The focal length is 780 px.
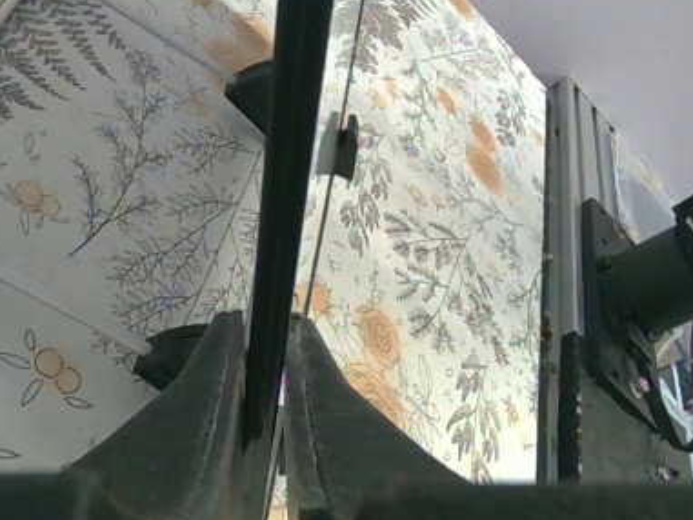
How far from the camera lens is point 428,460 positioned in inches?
3.29

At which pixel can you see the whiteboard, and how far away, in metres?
[306, 60], 0.087 metres

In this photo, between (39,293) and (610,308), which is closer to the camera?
(39,293)

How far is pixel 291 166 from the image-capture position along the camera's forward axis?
0.10 m

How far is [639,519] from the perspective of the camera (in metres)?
0.04

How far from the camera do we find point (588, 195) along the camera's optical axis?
26.07 inches

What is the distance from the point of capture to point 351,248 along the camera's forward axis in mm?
382

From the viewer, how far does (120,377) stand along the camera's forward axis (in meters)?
0.25

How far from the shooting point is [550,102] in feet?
2.46

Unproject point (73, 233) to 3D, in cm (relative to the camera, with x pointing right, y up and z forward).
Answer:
(-9.4, 0.9, 26.3)

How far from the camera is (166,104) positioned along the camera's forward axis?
33.3 cm

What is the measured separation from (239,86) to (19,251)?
16.0 cm

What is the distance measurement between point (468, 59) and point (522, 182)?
0.12 m

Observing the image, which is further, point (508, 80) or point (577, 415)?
point (508, 80)

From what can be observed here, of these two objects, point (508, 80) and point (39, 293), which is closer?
point (39, 293)

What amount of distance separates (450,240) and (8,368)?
287mm

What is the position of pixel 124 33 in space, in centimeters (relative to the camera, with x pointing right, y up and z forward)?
(-9.8, 10.0, 33.5)

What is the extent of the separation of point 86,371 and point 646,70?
0.70 metres
